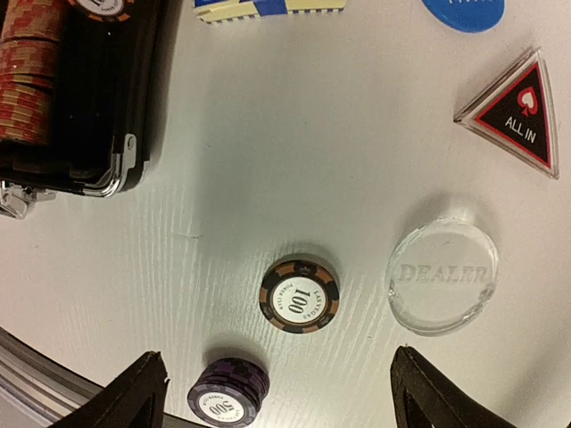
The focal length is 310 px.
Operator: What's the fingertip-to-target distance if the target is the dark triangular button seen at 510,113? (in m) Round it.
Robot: 0.15 metres in a straight line.
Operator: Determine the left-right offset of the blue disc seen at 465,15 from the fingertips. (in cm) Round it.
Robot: Around 9 centimetres right.
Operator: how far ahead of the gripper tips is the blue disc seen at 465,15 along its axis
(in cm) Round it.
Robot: Looks like 8 centimetres.
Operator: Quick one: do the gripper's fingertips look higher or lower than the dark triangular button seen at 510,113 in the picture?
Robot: In the picture, the gripper's fingertips appear lower than the dark triangular button seen at 510,113.
